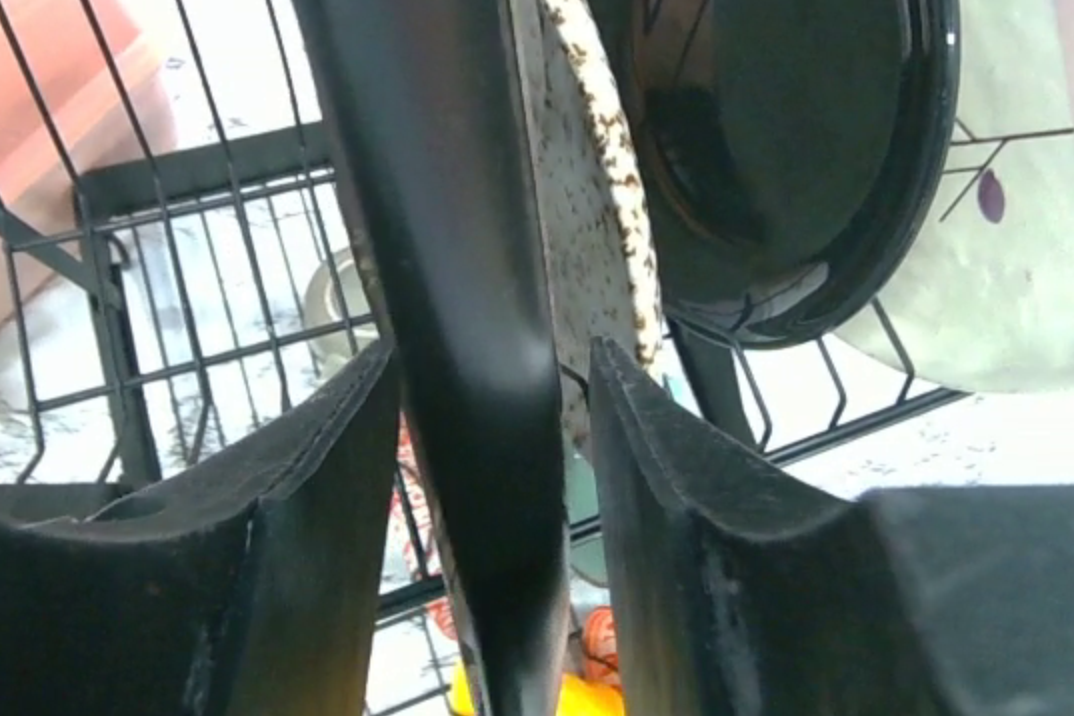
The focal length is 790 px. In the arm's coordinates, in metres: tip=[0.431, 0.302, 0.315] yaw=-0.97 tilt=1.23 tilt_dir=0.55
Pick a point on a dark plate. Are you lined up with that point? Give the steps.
Dark plate: at (423, 73)
Spot straight below the gripper: (495, 360)
Gap right in the image ≈ -0.015 m
Gap up in the image ≈ 0.020 m
Image right, in the arm's axes = (cos(yaw), sin(yaw)) = (cos(-0.97), sin(-0.97)) = (0.565, -0.825)
Image up, in the arm's axes = (-sin(yaw), cos(yaw)) = (0.825, 0.565)
Move = gap right * image right + gap up * image up = -0.015 * (0.565, -0.825) + 0.020 * (0.825, 0.565) = (0.008, 0.024) m
New position = tip + move = (0.431, 0.302) + (0.008, 0.024) = (0.439, 0.326) m
Length of the move = sqrt(0.008^2 + 0.024^2) = 0.025 m
Lined up (within 0.02 m)? 0.025 >= 0.02, so no
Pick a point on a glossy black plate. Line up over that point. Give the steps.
Glossy black plate: at (785, 55)
Spot straight below the gripper: (495, 360)
Gap right in the image ≈ 0.073 m
Gap up in the image ≈ 0.082 m
Image right, in the arm's axes = (cos(yaw), sin(yaw)) = (cos(-0.97), sin(-0.97)) = (0.565, -0.825)
Image up, in the arm's axes = (-sin(yaw), cos(yaw)) = (0.825, 0.565)
Move = gap right * image right + gap up * image up = 0.073 * (0.565, -0.825) + 0.082 * (0.825, 0.565) = (0.109, -0.014) m
New position = tip + move = (0.431, 0.302) + (0.109, -0.014) = (0.540, 0.288) m
Length of the move = sqrt(0.109^2 + (-0.014)^2) = 0.110 m
Lined up already (within 0.02 m)? 0.110 >= 0.02, so no
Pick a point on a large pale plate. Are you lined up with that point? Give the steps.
Large pale plate: at (1025, 173)
Spot straight below the gripper: (495, 360)
Gap right in the image ≈ 0.120 m
Gap up in the image ≈ 0.045 m
Image right, in the arm's axes = (cos(yaw), sin(yaw)) = (cos(-0.97), sin(-0.97)) = (0.565, -0.825)
Image up, in the arm's axes = (-sin(yaw), cos(yaw)) = (0.825, 0.565)
Move = gap right * image right + gap up * image up = 0.120 * (0.565, -0.825) + 0.045 * (0.825, 0.565) = (0.105, -0.074) m
New position = tip + move = (0.431, 0.302) + (0.105, -0.074) = (0.536, 0.228) m
Length of the move = sqrt(0.105^2 + (-0.074)^2) = 0.128 m
Lined up (within 0.02 m)? 0.128 >= 0.02, so no
